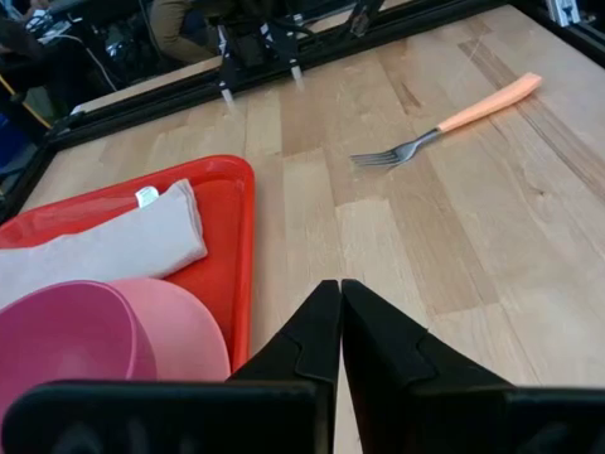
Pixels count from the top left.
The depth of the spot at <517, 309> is 26.0 centimeters.
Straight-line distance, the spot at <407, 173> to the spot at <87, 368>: 30.8 centimeters.
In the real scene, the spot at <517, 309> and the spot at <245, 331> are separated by 17.8 centimeters, point to point.
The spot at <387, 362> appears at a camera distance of 6.5 centimeters.
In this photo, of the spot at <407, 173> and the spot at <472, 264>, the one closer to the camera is the spot at <472, 264>.
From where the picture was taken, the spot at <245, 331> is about 28.2 centimeters away.
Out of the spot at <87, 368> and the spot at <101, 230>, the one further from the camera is the spot at <101, 230>.
